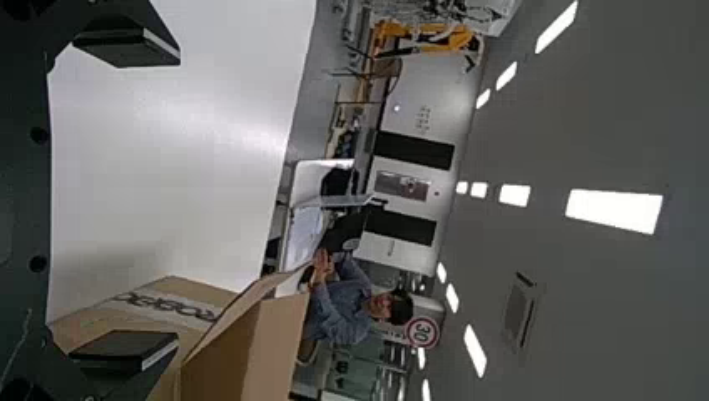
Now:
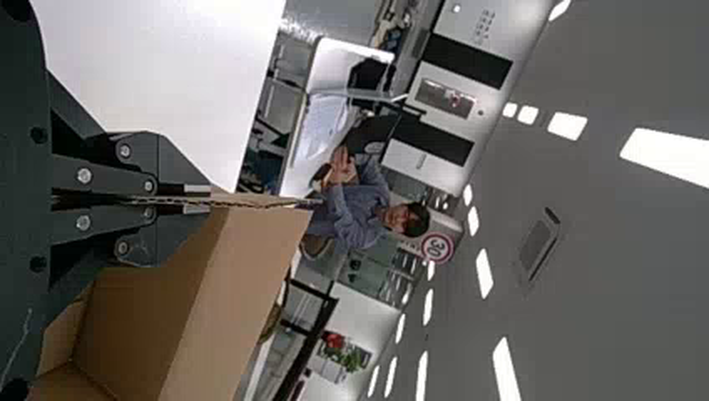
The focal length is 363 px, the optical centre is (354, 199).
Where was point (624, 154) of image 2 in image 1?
[570, 213]
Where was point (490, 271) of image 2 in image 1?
[481, 347]
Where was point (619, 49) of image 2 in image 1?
[539, 126]
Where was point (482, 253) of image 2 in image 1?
[468, 329]
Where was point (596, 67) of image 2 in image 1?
[525, 143]
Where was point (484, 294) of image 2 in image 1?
[480, 373]
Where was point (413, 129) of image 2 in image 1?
[380, 219]
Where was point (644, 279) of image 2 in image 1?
[621, 326]
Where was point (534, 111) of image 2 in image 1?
[483, 185]
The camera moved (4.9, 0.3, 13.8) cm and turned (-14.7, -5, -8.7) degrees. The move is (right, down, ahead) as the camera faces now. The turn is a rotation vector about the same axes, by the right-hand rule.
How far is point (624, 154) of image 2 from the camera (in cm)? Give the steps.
In image 1: (570, 213)
Lens distortion: small
Corrected for the turn = (570, 213) rotated by (14.7, 5, 8.7) degrees = (621, 155)
Disparity in x = 621 - 624 = -3 px, too small to triangulate
Depth ≈ 309.2 cm
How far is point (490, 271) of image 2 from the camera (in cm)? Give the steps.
In image 1: (481, 347)
Lens distortion: small
Corrected for the turn = (481, 347) rotated by (14.7, 5, 8.7) degrees = (491, 268)
Disparity in y = 268 - 271 = -3 px, too small to triangulate
Depth ≈ 531.9 cm
